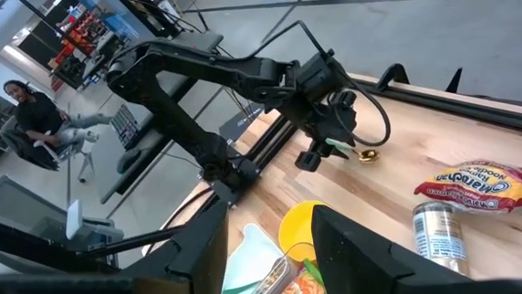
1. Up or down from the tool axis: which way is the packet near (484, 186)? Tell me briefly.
Go down.
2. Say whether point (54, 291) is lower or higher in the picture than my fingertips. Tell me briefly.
In the picture, point (54, 291) appears lower than the fingertips.
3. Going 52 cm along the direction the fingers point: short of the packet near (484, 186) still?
No
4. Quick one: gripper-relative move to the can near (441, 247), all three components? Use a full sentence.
Move the gripper 25.4 cm to the right, 18.6 cm down and 23.6 cm forward.
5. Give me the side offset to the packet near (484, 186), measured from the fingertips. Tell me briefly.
Probably 31.4 cm to the right.
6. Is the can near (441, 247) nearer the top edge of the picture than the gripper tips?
No.
